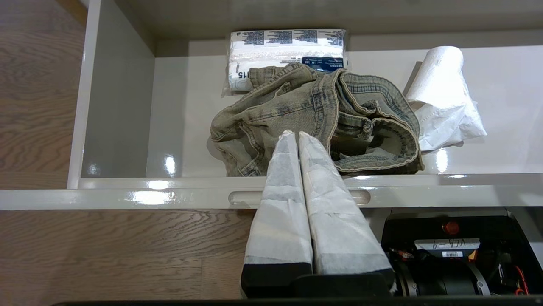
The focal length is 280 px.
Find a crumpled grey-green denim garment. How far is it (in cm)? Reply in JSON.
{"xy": [314, 119], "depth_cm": 29.9}
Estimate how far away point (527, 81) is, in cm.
45.5
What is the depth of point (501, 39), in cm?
46.6
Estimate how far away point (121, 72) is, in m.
0.379
